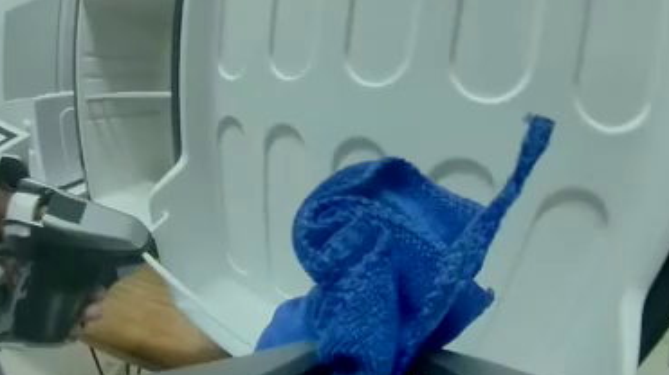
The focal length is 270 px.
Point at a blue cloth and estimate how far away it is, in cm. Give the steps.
Position in the image: (392, 249)
Opposite edges: (293, 239), (485, 308)
Apparent size = sqrt((485 - 293)^2 + (308 - 239)^2) = 204 px
Real size ≈ 7.5 cm
Distance = focal length * real size / apparent size = 270 * 7.5 / 204 = 9.9 cm
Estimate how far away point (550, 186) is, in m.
0.12
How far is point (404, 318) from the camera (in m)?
0.09
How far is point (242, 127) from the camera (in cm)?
19.6
